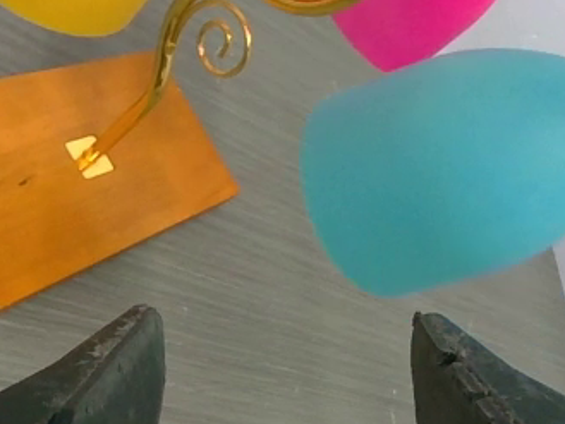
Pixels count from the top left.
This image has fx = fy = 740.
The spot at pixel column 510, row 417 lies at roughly 0.088 metres from the camera.
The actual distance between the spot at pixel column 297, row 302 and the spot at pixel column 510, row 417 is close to 0.472 metres.
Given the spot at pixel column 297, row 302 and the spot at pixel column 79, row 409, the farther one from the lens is the spot at pixel column 297, row 302.
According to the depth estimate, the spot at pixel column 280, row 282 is 0.554 metres from the camera.
